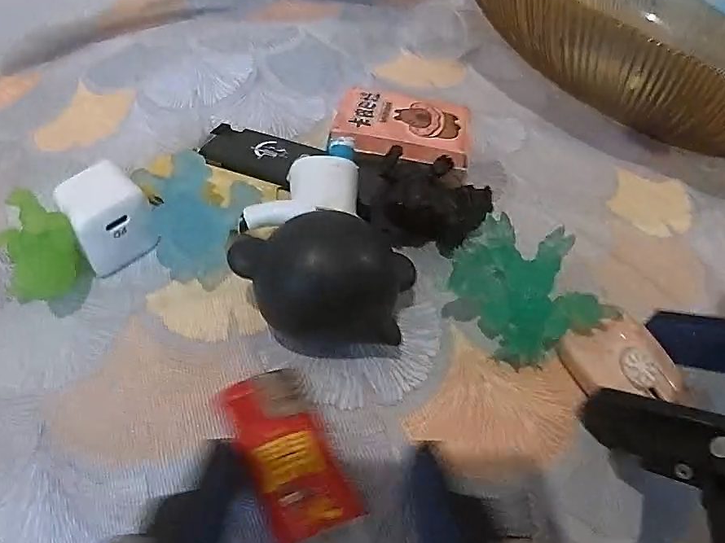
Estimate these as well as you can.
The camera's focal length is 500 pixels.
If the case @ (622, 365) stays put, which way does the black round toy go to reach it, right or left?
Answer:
Right
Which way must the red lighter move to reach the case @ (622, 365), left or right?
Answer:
Right
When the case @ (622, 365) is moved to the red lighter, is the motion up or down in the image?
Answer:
Down
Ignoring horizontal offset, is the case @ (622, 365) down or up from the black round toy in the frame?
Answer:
Down
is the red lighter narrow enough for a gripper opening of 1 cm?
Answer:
No
